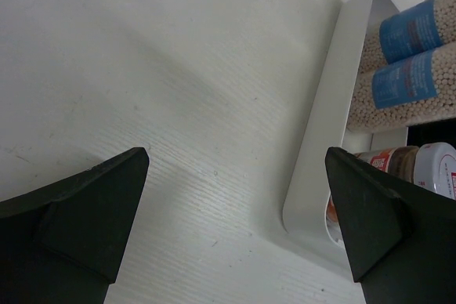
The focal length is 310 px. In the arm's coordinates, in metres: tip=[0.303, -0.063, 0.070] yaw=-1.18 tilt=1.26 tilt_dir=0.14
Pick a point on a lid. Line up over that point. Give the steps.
Lid: pixel (441, 174)
Spot straight below the gripper: (180, 167)
Error right in the image ≈ 0.132 m
Error up in the image ≈ -0.005 m
Image right, in the arm's axes = (cos(yaw), sin(yaw)) = (cos(-1.18), sin(-1.18)) = (0.381, -0.925)
Image up, in the arm's axes = (-sin(yaw), cos(yaw)) = (0.925, 0.381)
Move = error right * image right + error up * image up = 0.132 * (0.381, -0.925) + (-0.005) * (0.925, 0.381) = (0.046, -0.124) m
Goal = tip + move = (0.303, -0.063) + (0.046, -0.124) = (0.349, -0.187) m
Distance to move = sqrt(0.046^2 + (-0.124)^2) = 0.132 m
Lined up already (within 0.02 m)? 0.132 >= 0.02, so no
